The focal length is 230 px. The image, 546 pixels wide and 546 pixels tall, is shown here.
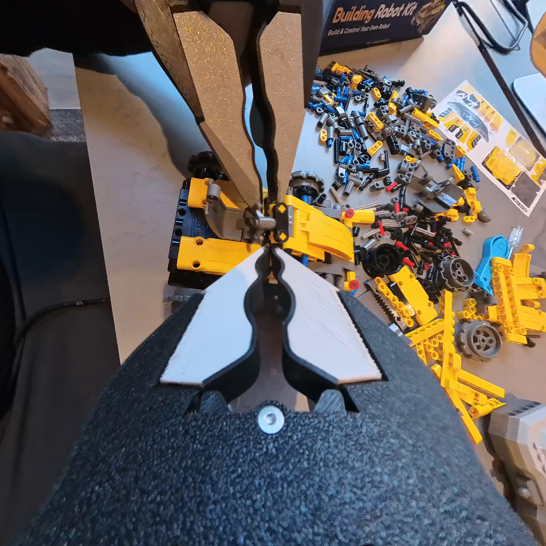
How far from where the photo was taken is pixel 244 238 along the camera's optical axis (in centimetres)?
16.3

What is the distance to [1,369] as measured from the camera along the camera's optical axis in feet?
0.65

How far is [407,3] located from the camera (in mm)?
283

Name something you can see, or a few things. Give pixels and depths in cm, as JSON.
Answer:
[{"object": "dark kit box", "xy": [369, 20], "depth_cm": 27.9}]

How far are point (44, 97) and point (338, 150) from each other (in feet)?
4.07

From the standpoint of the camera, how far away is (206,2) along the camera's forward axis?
4.15 inches

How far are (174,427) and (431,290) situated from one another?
25.6 cm

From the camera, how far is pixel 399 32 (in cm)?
31.9

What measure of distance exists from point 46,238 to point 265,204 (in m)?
0.26

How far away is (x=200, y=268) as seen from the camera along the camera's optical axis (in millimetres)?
153

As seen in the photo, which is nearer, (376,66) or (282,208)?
(282,208)

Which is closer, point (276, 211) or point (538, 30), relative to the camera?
point (276, 211)

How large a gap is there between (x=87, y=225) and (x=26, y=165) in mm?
100

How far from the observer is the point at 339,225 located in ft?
0.56

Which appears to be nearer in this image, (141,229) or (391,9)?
(141,229)

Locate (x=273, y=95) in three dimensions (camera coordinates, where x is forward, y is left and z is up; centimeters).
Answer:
(12.7, -0.1, 9.8)

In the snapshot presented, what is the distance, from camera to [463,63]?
0.36 metres

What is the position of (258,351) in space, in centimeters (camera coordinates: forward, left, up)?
(7.8, 0.5, -2.7)
